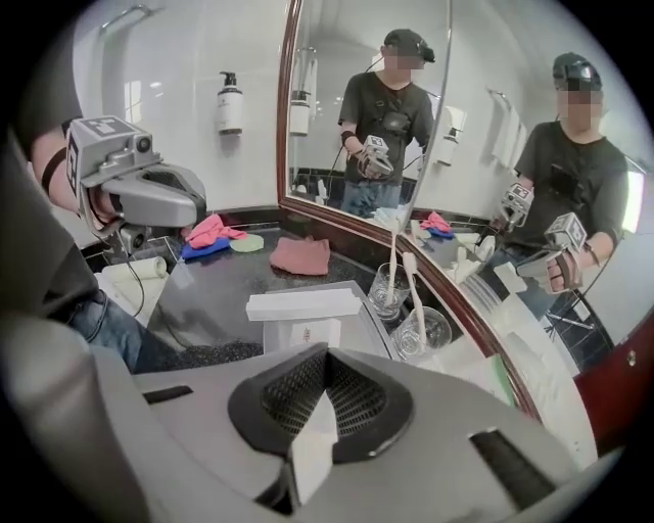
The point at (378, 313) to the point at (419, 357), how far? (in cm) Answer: 11.9 cm.
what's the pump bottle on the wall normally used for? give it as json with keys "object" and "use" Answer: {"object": "pump bottle", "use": "dispensing liquid such as soap or lotion"}
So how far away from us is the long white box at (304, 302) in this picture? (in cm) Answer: 24.7 cm.
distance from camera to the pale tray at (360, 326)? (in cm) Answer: 24.7 cm.
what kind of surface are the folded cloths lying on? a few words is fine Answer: a dark speckled countertop
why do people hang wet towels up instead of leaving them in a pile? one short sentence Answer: hanging them lets air reach them so they dry faster and don't get musty.
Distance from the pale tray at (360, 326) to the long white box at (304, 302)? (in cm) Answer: 10.2 cm.
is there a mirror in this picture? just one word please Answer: yes
